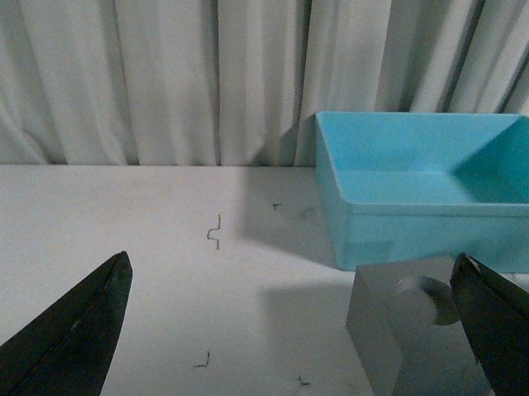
**Where does the round-recess cube seen at (406,342) sit laterally compared with the fingertips? Tell me briefly.**
10.6 cm to the right or so.

**Robot, is the blue box seen at (426,218) under 80 cm from your finger tips? Return a boolean.**
true

**Please estimate how far the round-recess cube seen at (406,342) lies ahead of the gripper tips along its pointing axis. Tell me briefly.**
About 10.6 cm.

**how much up/down does the arm need to go, in the gripper's frame, to face the round-recess cube seen at (406,342) straight on
Tell me briefly.**
Offset is 17.6 cm down.

